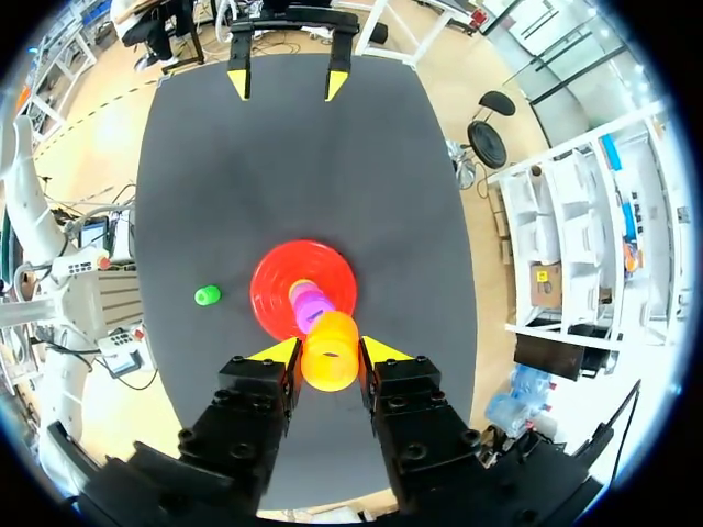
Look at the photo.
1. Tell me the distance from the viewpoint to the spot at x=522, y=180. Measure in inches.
44.5 in.
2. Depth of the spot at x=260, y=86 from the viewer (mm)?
381 mm.
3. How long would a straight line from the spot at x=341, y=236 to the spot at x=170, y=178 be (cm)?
34.6 cm.
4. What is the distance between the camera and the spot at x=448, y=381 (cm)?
42.1 cm.
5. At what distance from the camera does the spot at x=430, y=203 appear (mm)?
433 mm.
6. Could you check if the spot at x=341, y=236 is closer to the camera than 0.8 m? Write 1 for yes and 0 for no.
1
